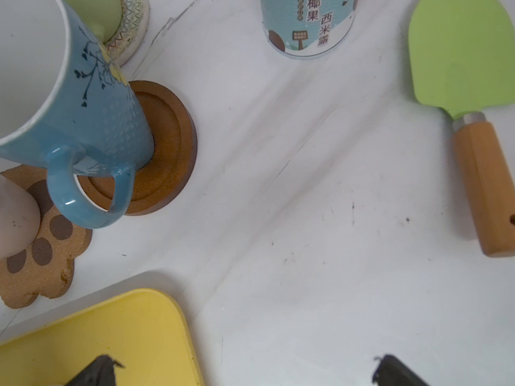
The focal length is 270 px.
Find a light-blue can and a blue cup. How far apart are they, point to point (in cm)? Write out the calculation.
Light-blue can: pixel (307, 21), depth ~ 18.4 cm
Blue cup: pixel (55, 99), depth ~ 12.0 cm
Difference across the image ~ 15.0 cm
Depth difference = 18.4 - 12.0 = 6.4 cm
Total distance = sqrt(difference across the image**2 + depth difference**2) = sqrt(15.0**2 + 6.4**2) = 16.3 cm
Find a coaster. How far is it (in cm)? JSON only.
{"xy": [163, 176], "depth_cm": 21.9}
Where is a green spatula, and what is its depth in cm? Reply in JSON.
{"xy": [463, 53], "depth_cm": 19.2}
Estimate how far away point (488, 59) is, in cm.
18.9
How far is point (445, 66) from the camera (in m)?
0.19
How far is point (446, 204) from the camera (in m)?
0.19
